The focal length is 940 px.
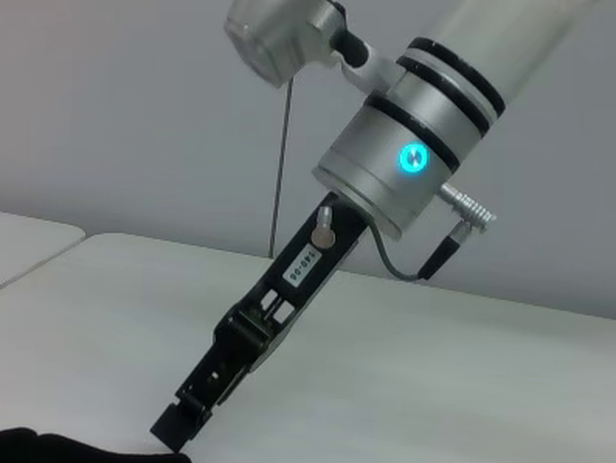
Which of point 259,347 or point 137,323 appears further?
point 137,323

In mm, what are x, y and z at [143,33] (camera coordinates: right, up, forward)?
(-143, 172, 829)

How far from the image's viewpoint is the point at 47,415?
1.691 ft

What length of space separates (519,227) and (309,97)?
20.9 centimetres

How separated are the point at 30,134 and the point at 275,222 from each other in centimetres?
24.2

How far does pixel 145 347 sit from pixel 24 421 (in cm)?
12.8

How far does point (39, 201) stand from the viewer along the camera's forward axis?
0.882 meters

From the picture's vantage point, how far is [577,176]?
2.619ft

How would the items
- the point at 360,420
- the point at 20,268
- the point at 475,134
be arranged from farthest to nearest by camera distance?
the point at 20,268 > the point at 360,420 > the point at 475,134

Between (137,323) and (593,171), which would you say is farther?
(593,171)

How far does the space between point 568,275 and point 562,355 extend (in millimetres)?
127

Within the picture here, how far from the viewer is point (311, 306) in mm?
742

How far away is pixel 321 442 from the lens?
530 millimetres

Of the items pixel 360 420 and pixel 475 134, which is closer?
pixel 475 134

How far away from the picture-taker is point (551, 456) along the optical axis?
551 millimetres

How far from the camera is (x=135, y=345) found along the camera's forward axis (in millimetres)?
623

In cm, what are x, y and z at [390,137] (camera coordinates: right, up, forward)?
(3.8, 4.3, 44.5)

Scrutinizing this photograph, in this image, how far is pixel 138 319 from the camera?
668 millimetres

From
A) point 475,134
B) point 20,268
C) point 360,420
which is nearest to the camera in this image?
point 475,134

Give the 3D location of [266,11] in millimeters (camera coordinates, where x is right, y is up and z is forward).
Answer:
(-20, 101, 442)

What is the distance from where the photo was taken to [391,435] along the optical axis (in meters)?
0.550

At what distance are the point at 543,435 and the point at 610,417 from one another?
6.4 cm

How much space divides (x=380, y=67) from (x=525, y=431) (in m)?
0.251
